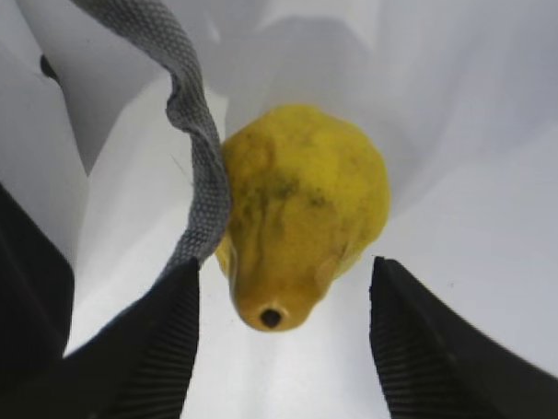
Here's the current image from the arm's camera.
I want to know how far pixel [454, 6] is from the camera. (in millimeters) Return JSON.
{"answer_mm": 177}

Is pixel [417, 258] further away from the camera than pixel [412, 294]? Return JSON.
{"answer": true}

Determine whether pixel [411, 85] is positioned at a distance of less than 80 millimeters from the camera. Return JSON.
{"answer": false}

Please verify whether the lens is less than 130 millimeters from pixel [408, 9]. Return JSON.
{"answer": false}

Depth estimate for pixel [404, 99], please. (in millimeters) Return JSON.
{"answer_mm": 188}

